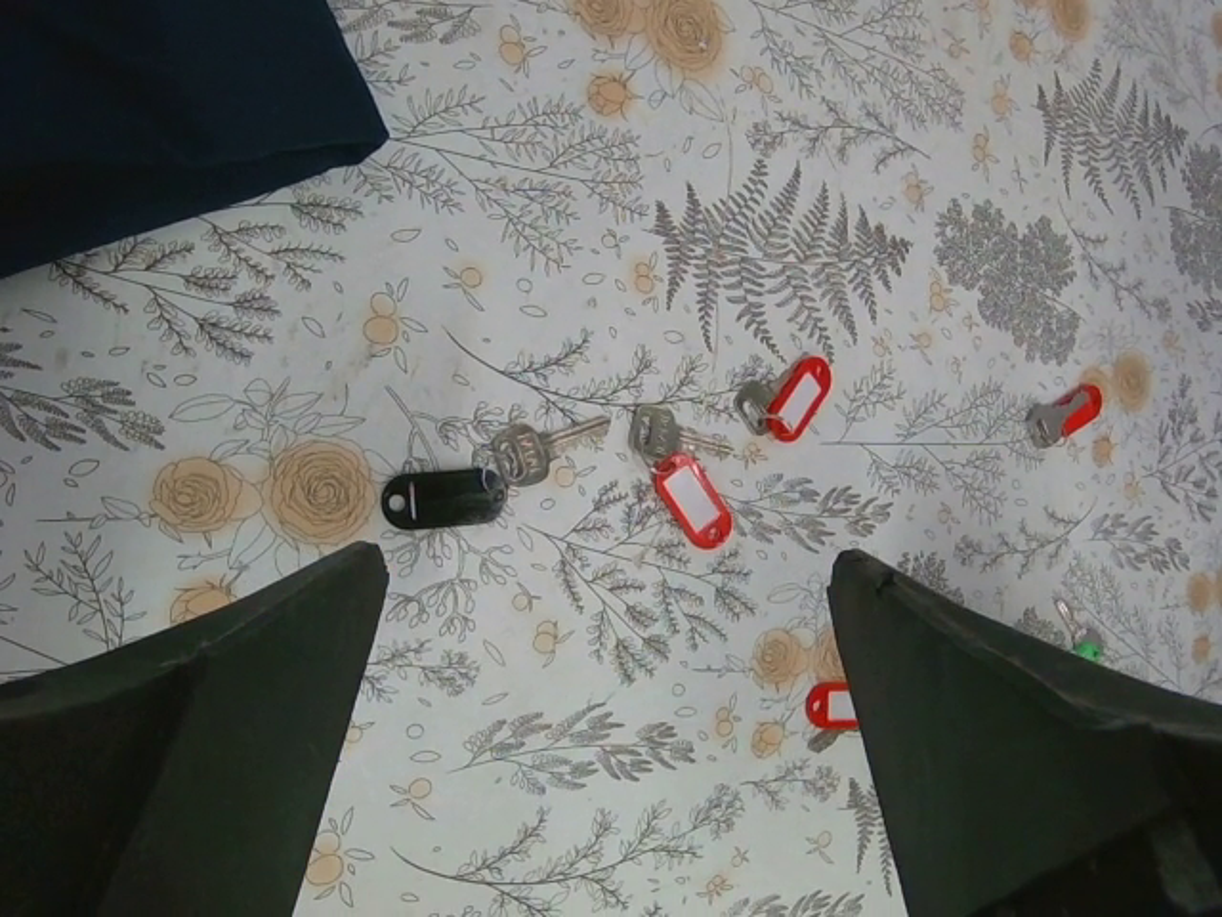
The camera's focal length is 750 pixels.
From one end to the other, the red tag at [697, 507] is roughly 4.7 centimetres.
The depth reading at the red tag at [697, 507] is 33.5 centimetres.
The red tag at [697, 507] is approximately 2.1 centimetres in width.
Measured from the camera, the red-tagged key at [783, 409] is 35.5 centimetres away.
